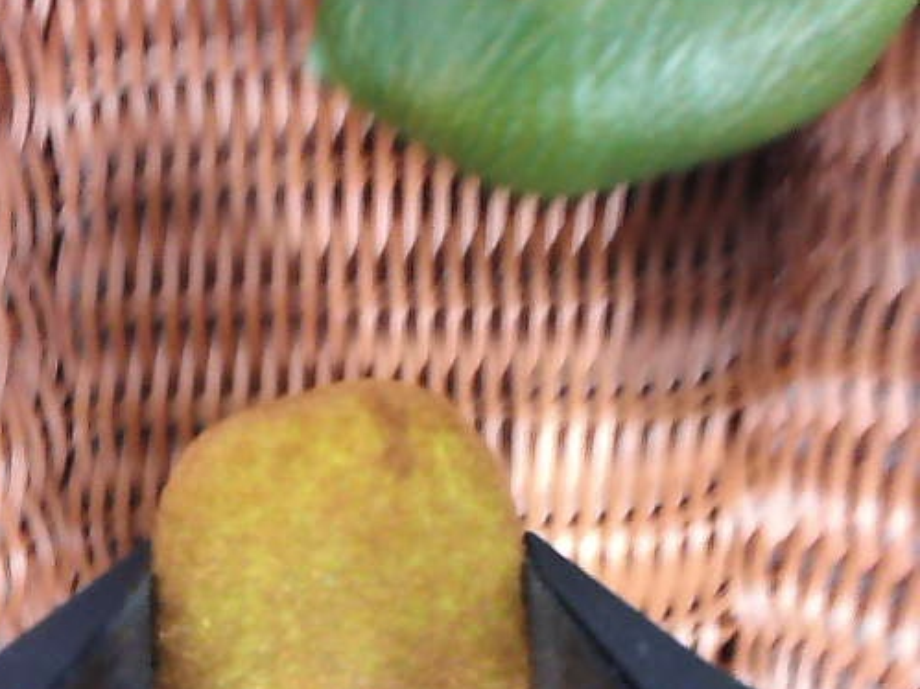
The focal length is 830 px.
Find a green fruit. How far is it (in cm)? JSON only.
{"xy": [607, 37], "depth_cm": 10.4}
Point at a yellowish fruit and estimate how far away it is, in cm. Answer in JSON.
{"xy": [340, 590], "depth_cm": 10.3}
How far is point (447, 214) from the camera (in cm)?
15.7
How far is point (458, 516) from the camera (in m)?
0.107
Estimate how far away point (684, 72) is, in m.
0.105
